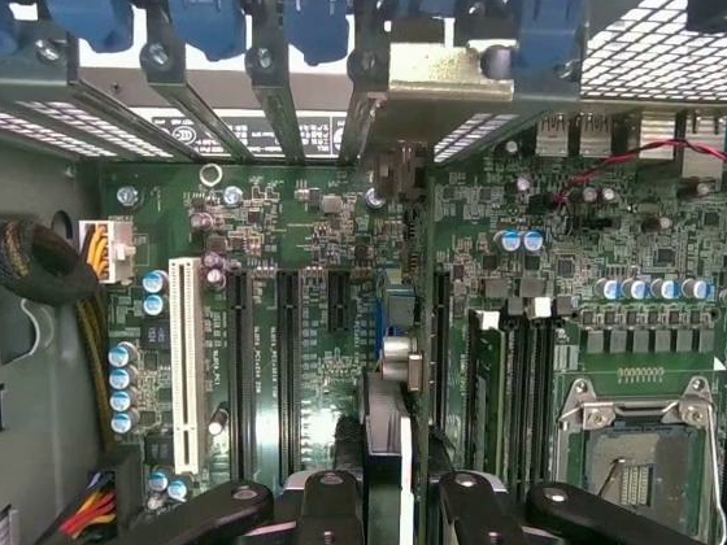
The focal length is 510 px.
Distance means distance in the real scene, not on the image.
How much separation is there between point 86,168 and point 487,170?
16.2 centimetres

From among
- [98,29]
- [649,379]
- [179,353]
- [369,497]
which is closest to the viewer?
[98,29]

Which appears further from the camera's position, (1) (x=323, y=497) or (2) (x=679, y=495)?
(2) (x=679, y=495)

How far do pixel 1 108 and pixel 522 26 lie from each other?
0.11 meters

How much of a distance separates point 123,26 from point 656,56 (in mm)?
131

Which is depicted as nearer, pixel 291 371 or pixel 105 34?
pixel 105 34

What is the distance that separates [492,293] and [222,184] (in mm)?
120

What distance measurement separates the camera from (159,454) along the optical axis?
209mm

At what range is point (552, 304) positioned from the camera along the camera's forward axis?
0.20 meters

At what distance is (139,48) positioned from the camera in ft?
0.32

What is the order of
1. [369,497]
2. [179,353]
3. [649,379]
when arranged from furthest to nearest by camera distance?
[649,379]
[179,353]
[369,497]

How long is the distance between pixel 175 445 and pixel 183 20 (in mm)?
163

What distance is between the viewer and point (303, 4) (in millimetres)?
89

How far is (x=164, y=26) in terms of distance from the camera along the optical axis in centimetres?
9.8

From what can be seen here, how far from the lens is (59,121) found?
0.431 feet

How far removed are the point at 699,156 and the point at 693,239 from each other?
0.159 ft

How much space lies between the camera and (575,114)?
201 millimetres

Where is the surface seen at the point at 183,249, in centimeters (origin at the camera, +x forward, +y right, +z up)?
(20.9, -7.3, 0.9)

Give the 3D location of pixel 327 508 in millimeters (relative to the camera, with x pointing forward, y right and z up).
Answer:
(94, -7, -44)

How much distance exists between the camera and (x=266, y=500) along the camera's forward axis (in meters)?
0.10

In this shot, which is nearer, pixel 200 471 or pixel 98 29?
pixel 98 29

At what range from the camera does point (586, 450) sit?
0.739ft

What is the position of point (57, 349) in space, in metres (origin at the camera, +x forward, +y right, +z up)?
(0.184, -0.111, -0.028)
